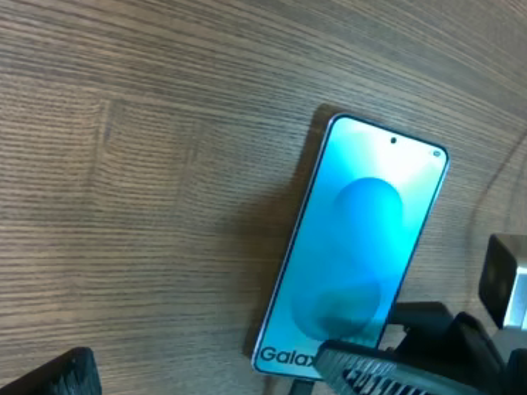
<question>The phone seen at (380, 169) — depth? Answer in a sentence.</question>
<answer>From where the picture was taken, the phone seen at (380, 169) is about 0.235 metres away.</answer>
<question>real length of the phone seen at (380, 169)? Answer in a sentence.</question>
<answer>Lengthwise, the phone seen at (380, 169) comes in at around 0.143 metres.</answer>
